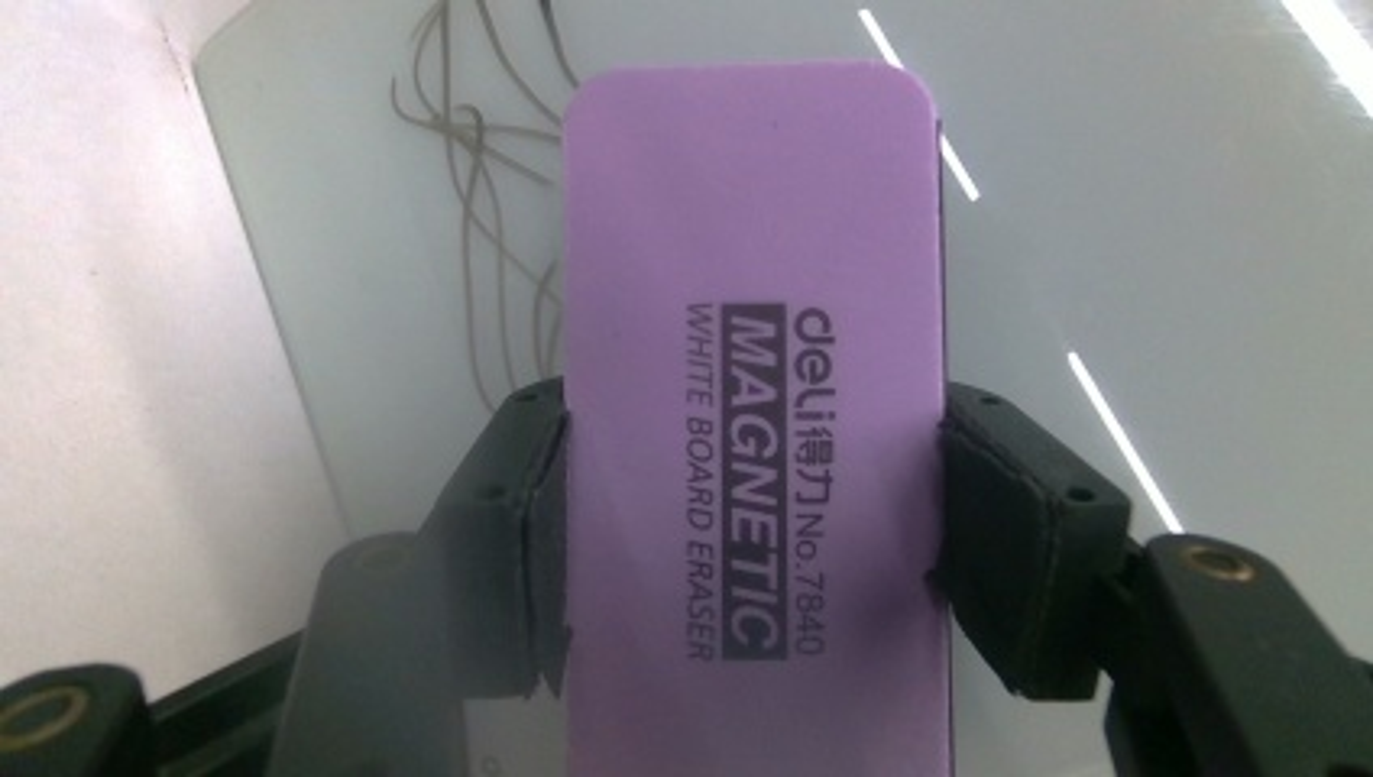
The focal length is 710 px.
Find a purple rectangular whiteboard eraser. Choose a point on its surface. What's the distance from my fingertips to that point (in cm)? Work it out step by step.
Where the fingertips would meet: pixel (740, 442), depth ≈ 11.2 cm
Purple rectangular whiteboard eraser: pixel (756, 312), depth ≈ 7.9 cm
Forward = object depth - fingertip depth = 7.9 - 11.2 = -3.3 cm
Right of the fingertips ≈ -0.1 cm
Down from the fingertips ≈ -1.7 cm
Straight-line distance = √(forward² + right² + down²) = √((-3.3)² + (-0.1)² + (-1.7)²) = 3.7 cm
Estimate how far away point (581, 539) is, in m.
0.079
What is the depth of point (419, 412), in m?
0.146
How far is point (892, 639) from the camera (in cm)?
7.7
